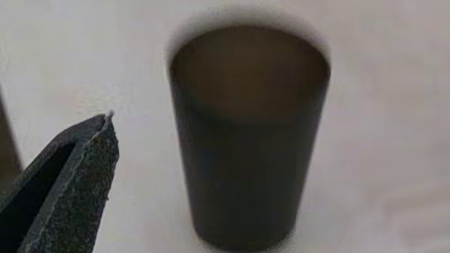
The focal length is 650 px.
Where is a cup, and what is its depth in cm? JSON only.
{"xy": [247, 136], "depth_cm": 28.6}
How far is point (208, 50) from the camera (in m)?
0.313
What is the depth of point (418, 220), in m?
0.394
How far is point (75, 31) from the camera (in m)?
0.498
